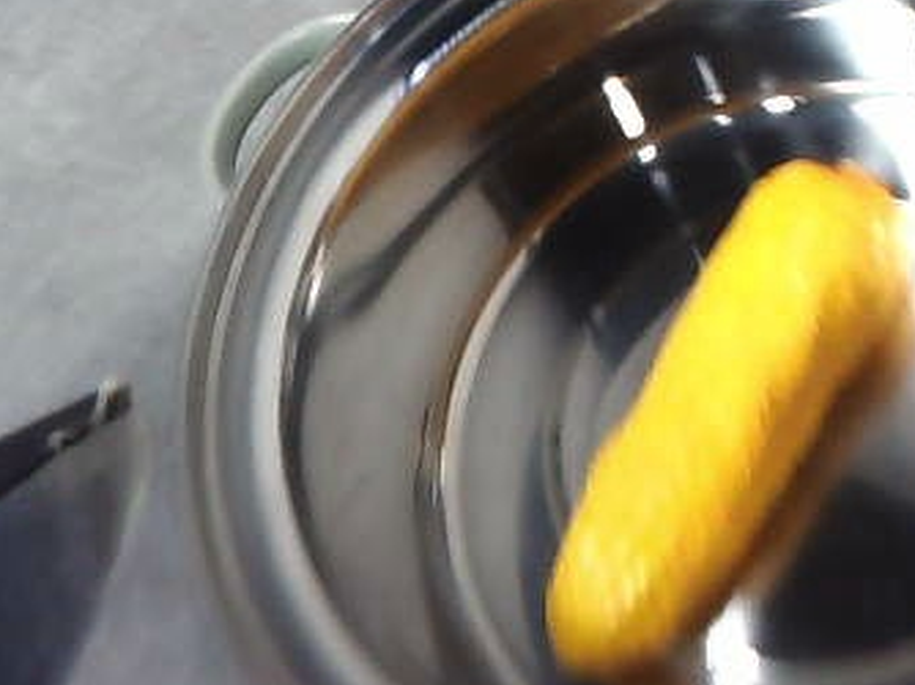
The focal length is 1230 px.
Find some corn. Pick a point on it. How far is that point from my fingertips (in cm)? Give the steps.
Where the fingertips would meet: pixel (577, 418), depth ≈ 13.4 cm
Corn: pixel (804, 286), depth ≈ 28.3 cm
Ahead = object depth − fingertip depth = 28.3 − 13.4 = 14.9 cm
Right of the fingertips ≈ 5.2 cm
Down from the fingertips ≈ -0.2 cm
Total distance = √(ahead² + right² + down²) = √(14.9² + 5.2² + (-0.2)²) = 15.8 cm
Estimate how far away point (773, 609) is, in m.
0.299
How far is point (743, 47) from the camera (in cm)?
33.3
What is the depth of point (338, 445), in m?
0.291
